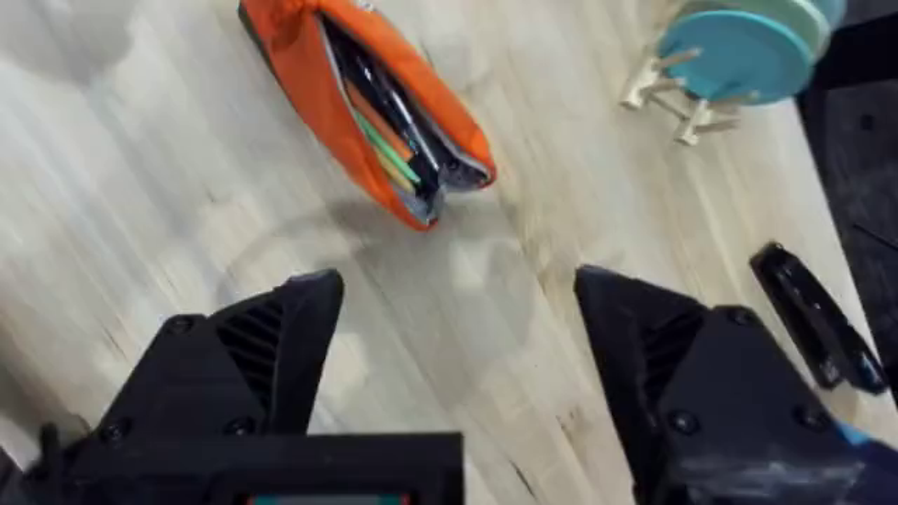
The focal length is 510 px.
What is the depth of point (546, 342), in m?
0.491
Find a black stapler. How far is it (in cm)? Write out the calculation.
Location: (806, 316)
Edges: (760, 251), (861, 389)
Apparent span = sqrt((861 - 760)^2 + (389 - 251)^2) = 171 px
Physical span ≈ 17.1 cm
Distance = focal length * physical span / apparent span = 510 * 17.1 / 171 = 51.0 cm
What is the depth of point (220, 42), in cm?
39.8
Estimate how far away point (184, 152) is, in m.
0.405
